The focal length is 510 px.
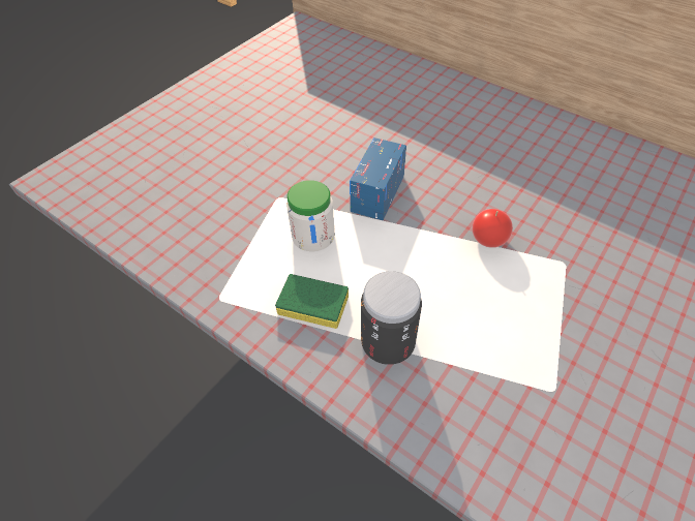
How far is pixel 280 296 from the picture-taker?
2.457 feet

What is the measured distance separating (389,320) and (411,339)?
0.067 m

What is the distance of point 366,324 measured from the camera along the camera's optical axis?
0.645m

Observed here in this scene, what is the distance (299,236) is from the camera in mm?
803

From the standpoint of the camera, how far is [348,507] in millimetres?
1161

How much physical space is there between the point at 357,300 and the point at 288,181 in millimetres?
293

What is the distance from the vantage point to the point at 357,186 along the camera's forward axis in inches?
32.72

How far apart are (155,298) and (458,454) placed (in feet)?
3.807

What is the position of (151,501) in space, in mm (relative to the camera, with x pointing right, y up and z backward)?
(-451, -556, -1182)

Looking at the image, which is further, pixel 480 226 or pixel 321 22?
pixel 321 22

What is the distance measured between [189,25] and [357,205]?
2.153 meters

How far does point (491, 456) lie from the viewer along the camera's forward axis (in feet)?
2.046

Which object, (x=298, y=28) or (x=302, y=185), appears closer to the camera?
(x=302, y=185)

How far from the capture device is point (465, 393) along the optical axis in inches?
26.58

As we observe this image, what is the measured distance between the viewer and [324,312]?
2.392 ft

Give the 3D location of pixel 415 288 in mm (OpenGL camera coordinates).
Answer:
(85, -36, -633)

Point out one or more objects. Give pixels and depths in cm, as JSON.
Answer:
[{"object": "jar", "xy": [390, 316], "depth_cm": 60.9}, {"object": "sponge", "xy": [312, 301], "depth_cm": 74.2}, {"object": "box", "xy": [378, 178], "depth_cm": 82.9}]

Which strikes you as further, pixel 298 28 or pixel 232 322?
pixel 298 28
